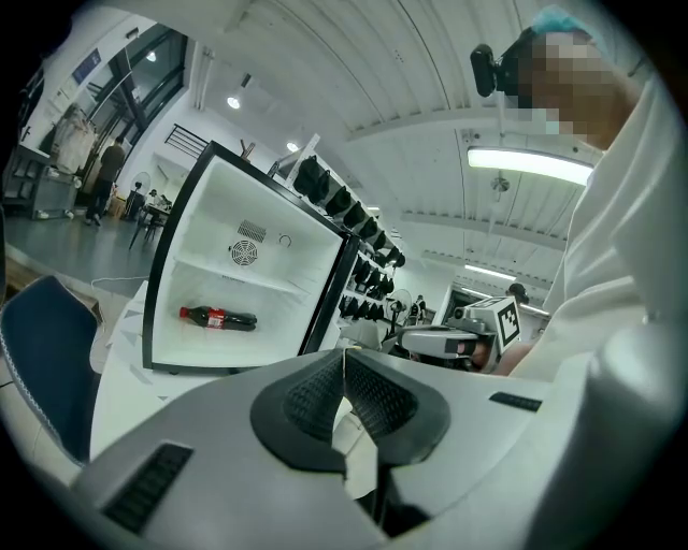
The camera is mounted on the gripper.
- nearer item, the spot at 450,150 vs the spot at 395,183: the spot at 450,150
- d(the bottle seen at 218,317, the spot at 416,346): 50cm
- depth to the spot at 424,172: 185cm
